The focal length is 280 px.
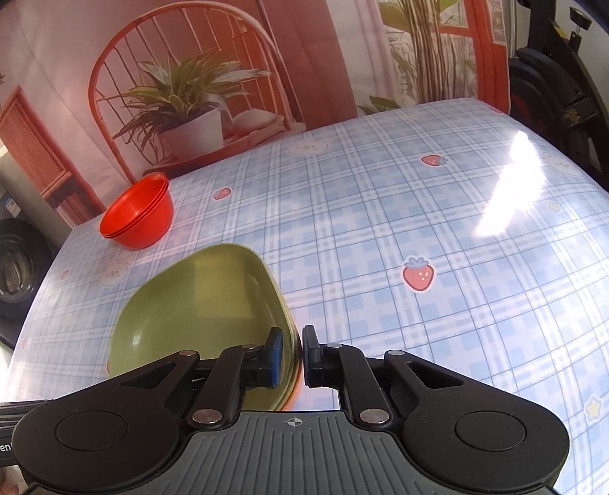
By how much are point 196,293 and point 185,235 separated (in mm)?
171

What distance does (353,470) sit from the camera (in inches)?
1.59

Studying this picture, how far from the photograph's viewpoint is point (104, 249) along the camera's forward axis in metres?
0.412

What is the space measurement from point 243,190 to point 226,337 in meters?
0.237

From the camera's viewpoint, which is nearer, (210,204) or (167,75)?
(210,204)

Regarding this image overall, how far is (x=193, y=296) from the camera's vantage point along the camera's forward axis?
0.199 metres

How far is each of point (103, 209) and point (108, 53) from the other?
42.0 centimetres

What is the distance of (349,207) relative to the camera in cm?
27.9

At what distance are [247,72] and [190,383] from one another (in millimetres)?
546

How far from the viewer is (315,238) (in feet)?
0.875

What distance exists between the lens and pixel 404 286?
0.205 metres

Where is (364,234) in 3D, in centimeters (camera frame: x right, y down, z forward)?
(6.6, -2.8, 25.0)

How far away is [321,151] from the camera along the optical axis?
0.370 metres

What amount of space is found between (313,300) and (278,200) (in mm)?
147

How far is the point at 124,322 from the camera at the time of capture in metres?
0.185

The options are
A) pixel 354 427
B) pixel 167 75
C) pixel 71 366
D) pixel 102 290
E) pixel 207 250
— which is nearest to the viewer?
pixel 354 427

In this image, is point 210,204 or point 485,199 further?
point 210,204

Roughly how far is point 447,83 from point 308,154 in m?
0.391

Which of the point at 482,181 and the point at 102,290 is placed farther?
the point at 102,290

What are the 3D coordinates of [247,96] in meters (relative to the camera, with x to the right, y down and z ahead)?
(-0.086, -0.334, 0.485)

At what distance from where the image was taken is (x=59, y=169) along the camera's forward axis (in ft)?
1.719

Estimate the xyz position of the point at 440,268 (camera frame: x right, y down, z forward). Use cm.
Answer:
(11.7, 0.2, 20.3)

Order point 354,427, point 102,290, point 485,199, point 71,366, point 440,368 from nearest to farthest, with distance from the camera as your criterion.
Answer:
point 354,427 → point 440,368 → point 485,199 → point 71,366 → point 102,290
